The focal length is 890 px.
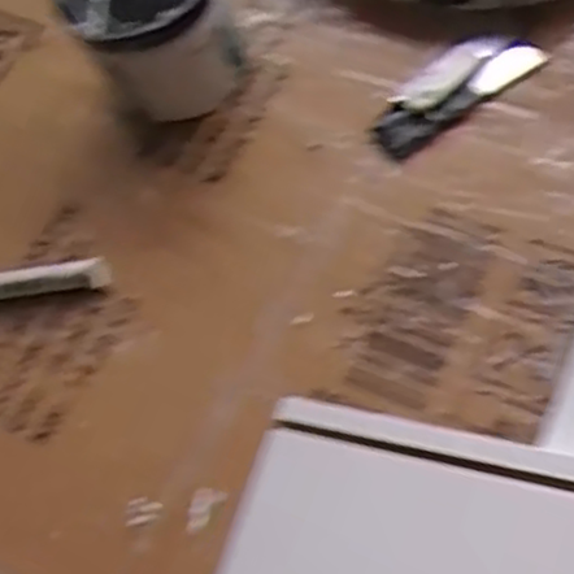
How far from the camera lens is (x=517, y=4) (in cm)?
45.6

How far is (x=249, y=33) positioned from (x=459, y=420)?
0.841 feet

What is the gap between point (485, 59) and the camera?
18.21 inches

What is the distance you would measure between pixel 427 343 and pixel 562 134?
132 mm

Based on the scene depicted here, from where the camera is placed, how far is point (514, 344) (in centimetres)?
39.5

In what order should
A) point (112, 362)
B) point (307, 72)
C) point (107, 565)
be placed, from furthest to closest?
point (307, 72)
point (112, 362)
point (107, 565)

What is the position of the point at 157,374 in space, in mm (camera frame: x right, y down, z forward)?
(-58, 40, 430)

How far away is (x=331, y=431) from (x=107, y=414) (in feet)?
0.455

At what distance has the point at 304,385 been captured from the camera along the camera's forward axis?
41.3cm

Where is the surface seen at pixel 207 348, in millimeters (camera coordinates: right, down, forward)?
(-36, 28, 430)

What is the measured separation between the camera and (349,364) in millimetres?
413

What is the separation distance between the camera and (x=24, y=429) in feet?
1.423

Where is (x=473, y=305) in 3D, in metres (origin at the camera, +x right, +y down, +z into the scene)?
(0.086, 0.009, 0.407)

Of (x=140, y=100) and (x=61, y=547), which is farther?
(x=140, y=100)

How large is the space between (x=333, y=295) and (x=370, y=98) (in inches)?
4.67

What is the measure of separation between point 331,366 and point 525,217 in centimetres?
11.8

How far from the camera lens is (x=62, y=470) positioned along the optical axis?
423 millimetres

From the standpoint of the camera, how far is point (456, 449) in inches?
12.67

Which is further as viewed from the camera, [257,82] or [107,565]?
[257,82]

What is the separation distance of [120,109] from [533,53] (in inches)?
8.81

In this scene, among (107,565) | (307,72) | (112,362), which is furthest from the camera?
(307,72)

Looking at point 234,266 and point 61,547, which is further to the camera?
point 234,266

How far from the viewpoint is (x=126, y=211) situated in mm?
478
